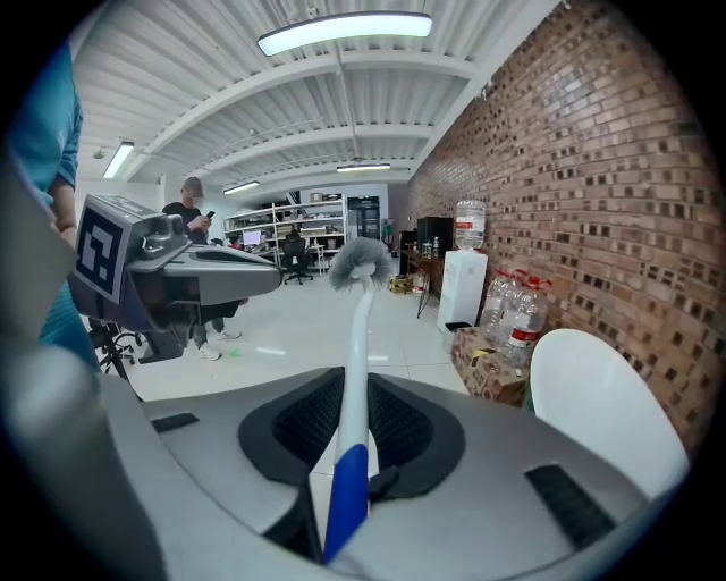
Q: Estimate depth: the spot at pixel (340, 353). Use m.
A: 1.480 m
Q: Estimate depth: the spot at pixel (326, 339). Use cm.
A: 169.6 cm
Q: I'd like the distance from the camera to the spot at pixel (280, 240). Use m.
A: 4.464 m
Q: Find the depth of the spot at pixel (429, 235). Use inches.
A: 83.5 in
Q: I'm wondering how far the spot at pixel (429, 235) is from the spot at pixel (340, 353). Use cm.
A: 178.7 cm
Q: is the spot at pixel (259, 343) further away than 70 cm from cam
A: yep
